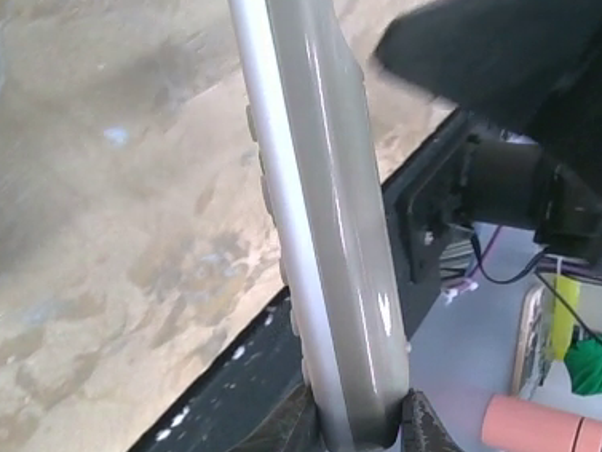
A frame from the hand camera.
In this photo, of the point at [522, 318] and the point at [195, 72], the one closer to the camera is the point at [195, 72].
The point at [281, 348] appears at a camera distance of 31.2 cm.
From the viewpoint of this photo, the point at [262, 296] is 29.9 cm away.
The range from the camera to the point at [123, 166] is 22.1 cm.
